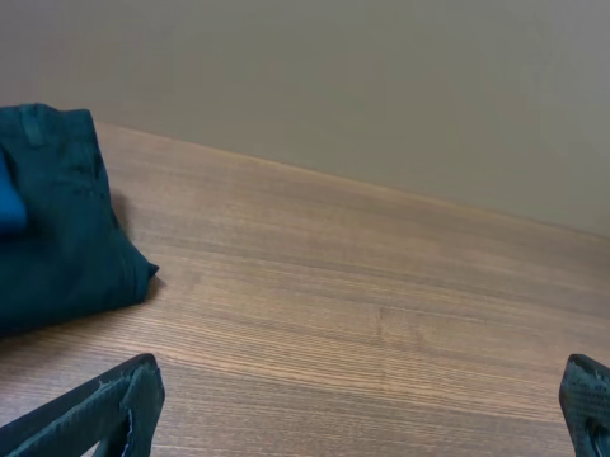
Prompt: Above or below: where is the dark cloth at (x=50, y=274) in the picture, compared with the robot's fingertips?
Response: In the picture, the dark cloth at (x=50, y=274) is above the robot's fingertips.

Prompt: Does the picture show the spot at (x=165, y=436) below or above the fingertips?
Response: In the picture, the spot at (x=165, y=436) is below the fingertips.

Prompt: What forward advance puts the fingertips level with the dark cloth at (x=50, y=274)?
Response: About 14.8 centimeters, forward only.

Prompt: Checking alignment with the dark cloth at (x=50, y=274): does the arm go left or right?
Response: Left, that's it.

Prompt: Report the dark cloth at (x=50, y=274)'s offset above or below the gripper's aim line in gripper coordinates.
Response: Move 6.8 centimeters down.

